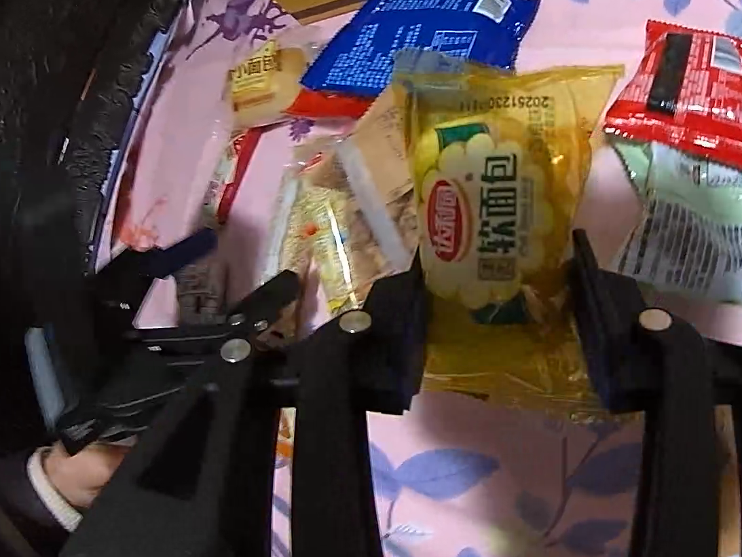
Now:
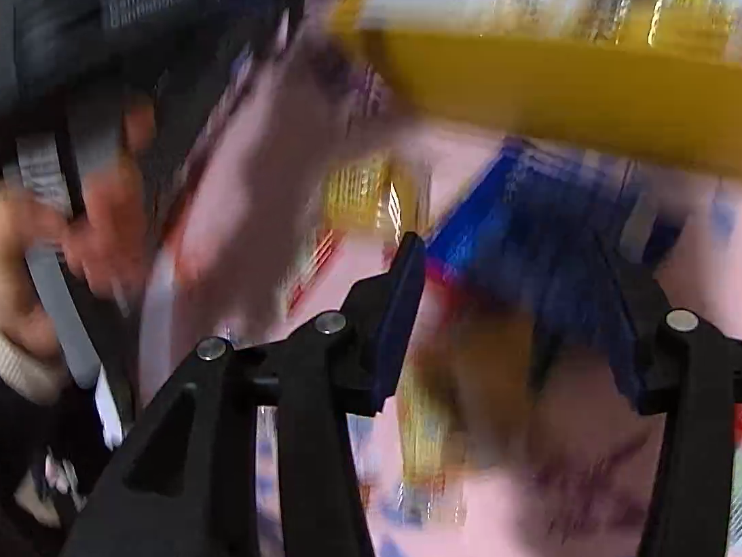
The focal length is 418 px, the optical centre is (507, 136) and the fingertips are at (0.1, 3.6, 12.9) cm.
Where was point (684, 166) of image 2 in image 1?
out of view
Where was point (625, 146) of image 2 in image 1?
out of view
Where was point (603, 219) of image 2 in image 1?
[456, 3]
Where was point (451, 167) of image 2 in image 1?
[327, 30]
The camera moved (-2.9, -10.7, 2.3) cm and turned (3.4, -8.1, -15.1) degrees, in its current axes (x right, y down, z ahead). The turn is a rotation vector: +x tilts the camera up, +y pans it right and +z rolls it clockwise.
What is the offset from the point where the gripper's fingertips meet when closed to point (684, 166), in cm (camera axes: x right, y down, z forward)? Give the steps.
Match in image 1: out of view, so can't triangulate
Depth ≈ 22.6 cm
Right of the camera ≈ 10.3 cm
Down from the camera ≈ 1.7 cm
Offset = (right, down, depth) - fingertips = (10.3, 1.7, 22.6) - (0.1, 3.6, 12.9) = (10.2, -1.9, 9.7) cm
Between the fingers? no
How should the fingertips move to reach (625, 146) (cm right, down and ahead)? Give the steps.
Match in image 1: out of view, so can't triangulate
Depth ≈ 23.2 cm
Right of the camera ≈ 6.8 cm
Down from the camera ≈ 0.6 cm
Offset = (right, down, depth) - fingertips = (6.8, 0.6, 23.2) - (0.1, 3.6, 12.9) = (6.7, -3.0, 10.3) cm
Between the fingers? no
